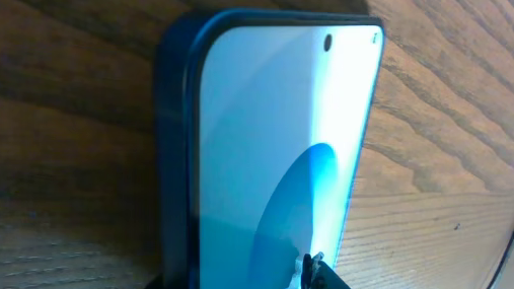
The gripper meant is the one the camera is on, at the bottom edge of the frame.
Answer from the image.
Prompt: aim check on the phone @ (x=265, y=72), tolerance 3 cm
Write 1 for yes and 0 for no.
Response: 0

